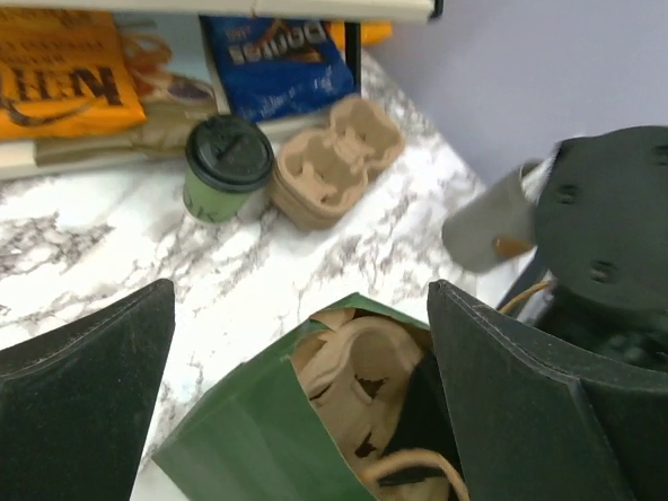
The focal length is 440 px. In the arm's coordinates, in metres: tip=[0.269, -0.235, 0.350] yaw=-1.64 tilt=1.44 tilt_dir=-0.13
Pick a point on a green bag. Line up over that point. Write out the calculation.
Green bag: pixel (253, 441)
Where the gripper would land: (168, 428)
Offset right in the picture: about 0.027 m
Offset up in the picture: about -0.030 m
Picture right, in the arm's axes = (cos(yaw), sin(yaw)) = (cos(-1.64), sin(-1.64)) = (-0.069, -0.998)
Picture up, in the arm's axes = (-sin(yaw), cos(yaw)) = (0.998, -0.069)
Move = offset right * picture right + offset up * picture up = 0.027 * (-0.069, -0.998) + (-0.030) * (0.998, -0.069) = (-0.032, -0.025) m
Target = tip + move = (0.269, -0.235) + (-0.032, -0.025) = (0.237, -0.260) m
Distance to move = sqrt((-0.032)^2 + (-0.025)^2) = 0.041 m
Lined up before moving (within 0.02 m)? 0.041 >= 0.02, so no
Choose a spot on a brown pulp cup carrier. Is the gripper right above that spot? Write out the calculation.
Brown pulp cup carrier: pixel (325, 168)
Where the gripper would land: (168, 428)
Offset right in the picture: about 0.132 m
Offset up in the picture: about 0.306 m
Picture right, in the arm's axes = (cos(yaw), sin(yaw)) = (cos(-1.64), sin(-1.64)) = (-0.069, -0.998)
Picture up, in the arm's axes = (-sin(yaw), cos(yaw)) = (0.998, -0.069)
Move = offset right * picture right + offset up * picture up = 0.132 * (-0.069, -0.998) + 0.306 * (0.998, -0.069) = (0.296, -0.153) m
Target = tip + move = (0.269, -0.235) + (0.296, -0.153) = (0.565, -0.388) m
Distance to move = sqrt(0.296^2 + (-0.153)^2) = 0.333 m
Lined up (within 0.02 m)? 0.333 >= 0.02, so no
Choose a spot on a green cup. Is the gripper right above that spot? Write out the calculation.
Green cup: pixel (230, 156)
Where the gripper would land: (168, 428)
Offset right in the picture: about 0.003 m
Offset up in the picture: about 0.231 m
Picture right, in the arm's axes = (cos(yaw), sin(yaw)) = (cos(-1.64), sin(-1.64)) = (-0.069, -0.998)
Picture up, in the arm's axes = (-sin(yaw), cos(yaw)) = (0.998, -0.069)
Move = offset right * picture right + offset up * picture up = 0.003 * (-0.069, -0.998) + 0.231 * (0.998, -0.069) = (0.230, -0.019) m
Target = tip + move = (0.269, -0.235) + (0.230, -0.019) = (0.499, -0.254) m
Distance to move = sqrt(0.230^2 + (-0.019)^2) = 0.231 m
Lined up (within 0.02 m)? 0.231 >= 0.02, so no
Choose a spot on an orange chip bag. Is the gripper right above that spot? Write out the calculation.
Orange chip bag: pixel (37, 82)
Where the gripper would land: (168, 428)
Offset right in the picture: about -0.185 m
Offset up in the picture: about 0.287 m
Picture right, in the arm's axes = (cos(yaw), sin(yaw)) = (cos(-1.64), sin(-1.64)) = (-0.069, -0.998)
Picture up, in the arm's axes = (-sin(yaw), cos(yaw)) = (0.998, -0.069)
Move = offset right * picture right + offset up * picture up = -0.185 * (-0.069, -0.998) + 0.287 * (0.998, -0.069) = (0.299, 0.165) m
Target = tip + move = (0.269, -0.235) + (0.299, 0.165) = (0.568, -0.070) m
Distance to move = sqrt(0.299^2 + 0.165^2) = 0.342 m
Lined up (within 0.02 m)? 0.342 >= 0.02, so no
